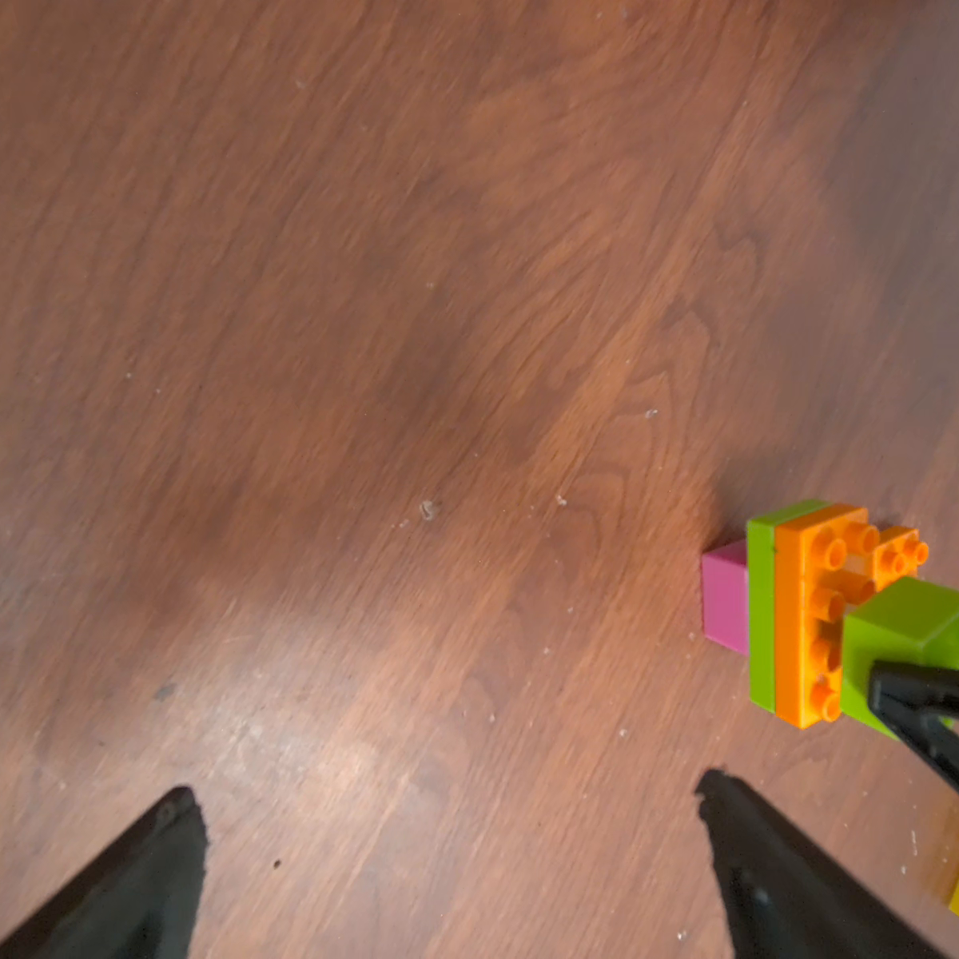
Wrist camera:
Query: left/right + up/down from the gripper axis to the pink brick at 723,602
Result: 9.6 cm right / 3.3 cm down
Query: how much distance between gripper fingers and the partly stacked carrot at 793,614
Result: Approx. 12.9 cm
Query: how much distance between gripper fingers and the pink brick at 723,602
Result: Approx. 13.9 cm
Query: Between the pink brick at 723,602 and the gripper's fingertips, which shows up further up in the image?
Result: The pink brick at 723,602
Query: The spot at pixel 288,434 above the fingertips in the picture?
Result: Yes
